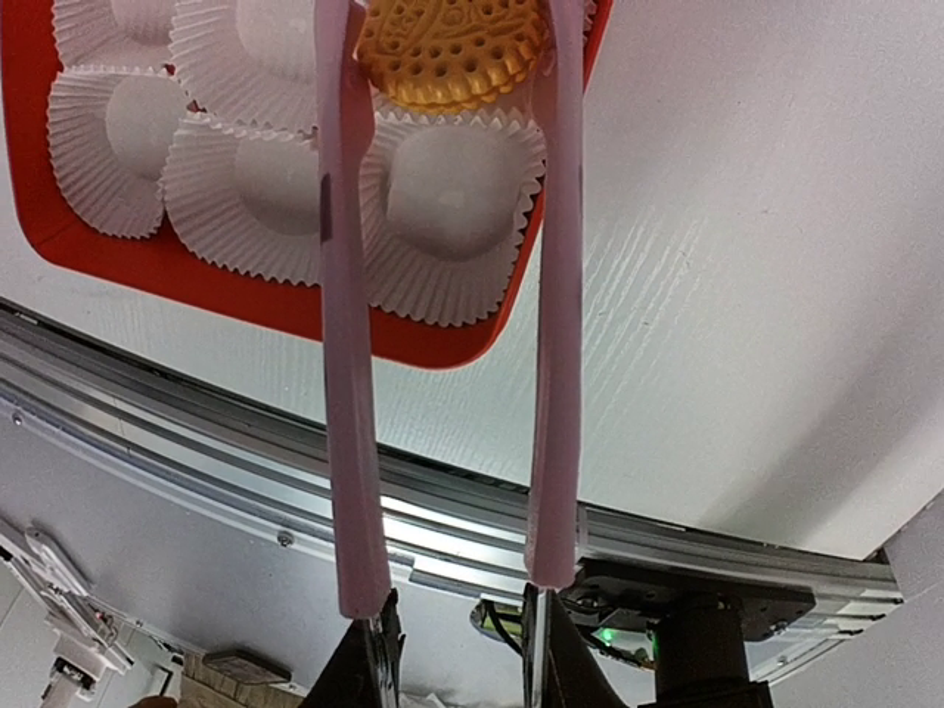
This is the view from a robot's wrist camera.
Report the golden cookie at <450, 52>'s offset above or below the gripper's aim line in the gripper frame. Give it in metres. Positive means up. 0.107
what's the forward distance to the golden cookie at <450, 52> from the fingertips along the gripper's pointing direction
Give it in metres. 0.075
